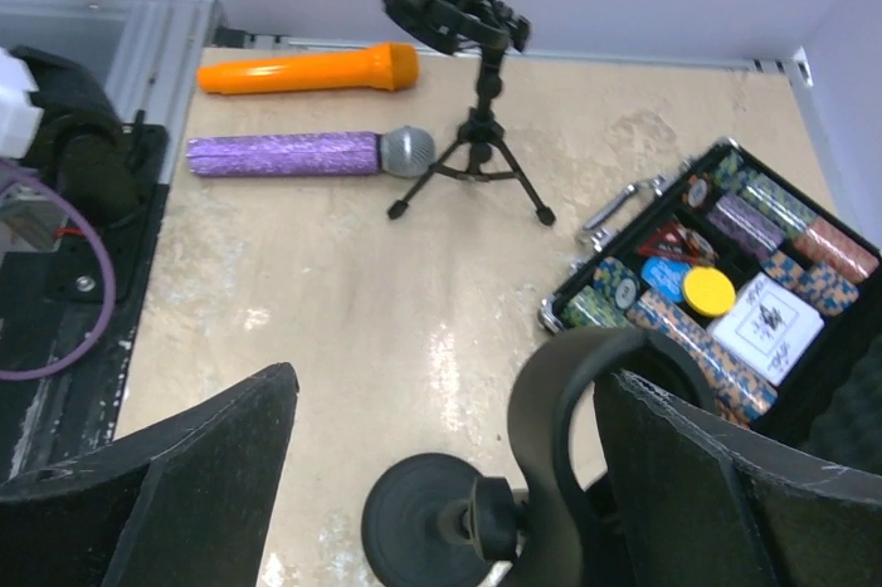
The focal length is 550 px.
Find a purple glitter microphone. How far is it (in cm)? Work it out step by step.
Position in the image: (332, 153)
Endpoints: (310, 133), (310, 175)
Size in the image = 175 - 133 = 42 px
True size ≈ 4.0 cm
Distance from the camera = focal length * true size / size in the image = 550 * 4.0 / 42 = 52.4 cm
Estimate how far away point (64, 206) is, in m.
0.46
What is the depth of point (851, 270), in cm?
50.9
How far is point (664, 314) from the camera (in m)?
0.47
